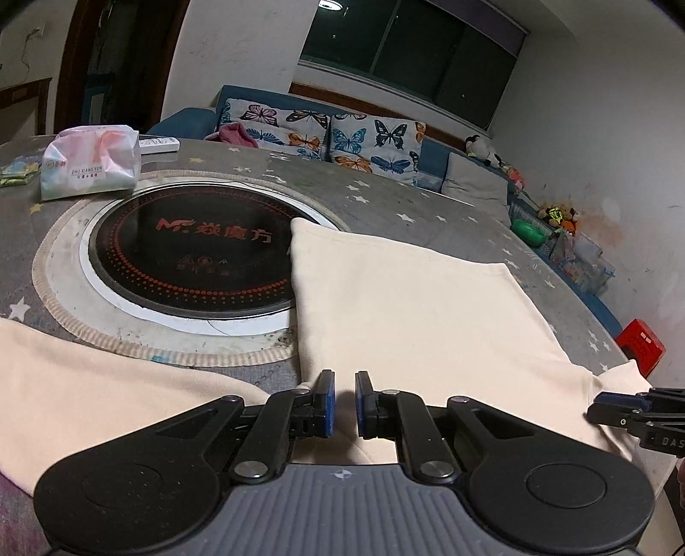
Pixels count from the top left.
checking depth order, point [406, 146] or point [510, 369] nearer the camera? point [510, 369]
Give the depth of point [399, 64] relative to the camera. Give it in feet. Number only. 7.4
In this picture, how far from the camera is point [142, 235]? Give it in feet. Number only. 0.8
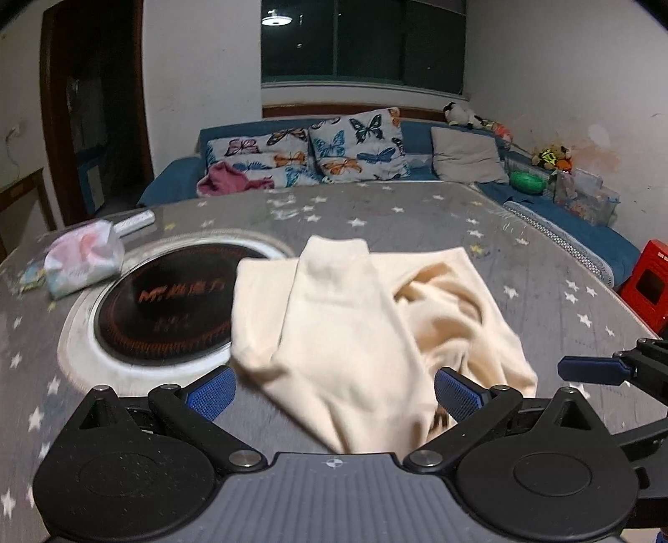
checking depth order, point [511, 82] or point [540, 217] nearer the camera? point [540, 217]
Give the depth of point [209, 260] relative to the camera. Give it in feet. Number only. 1.3
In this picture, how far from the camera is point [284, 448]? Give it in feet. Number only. 0.6
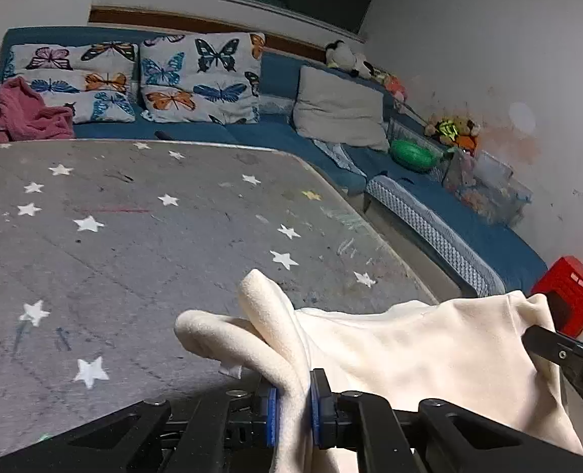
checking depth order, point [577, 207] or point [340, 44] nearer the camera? point [577, 207]
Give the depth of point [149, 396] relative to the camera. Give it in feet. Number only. 0.7
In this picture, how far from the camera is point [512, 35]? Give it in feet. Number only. 5.8
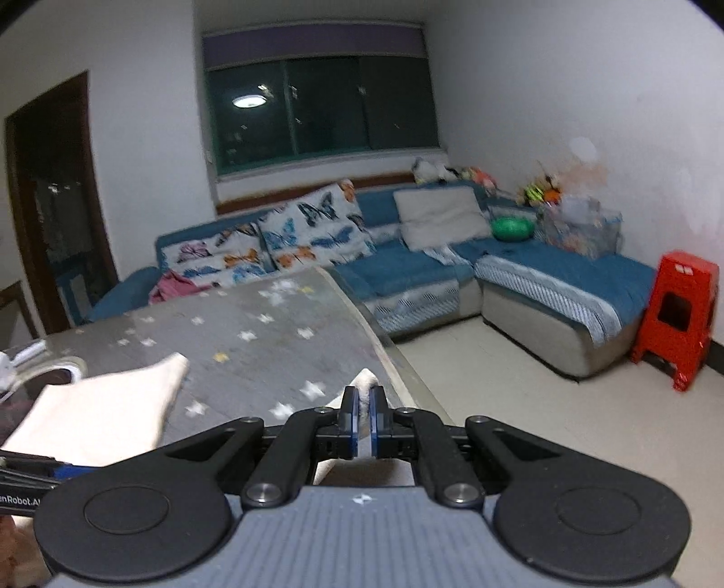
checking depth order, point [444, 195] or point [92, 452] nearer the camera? point [92, 452]
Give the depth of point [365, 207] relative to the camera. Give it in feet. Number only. 6.9
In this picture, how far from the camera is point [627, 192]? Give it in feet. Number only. 4.3
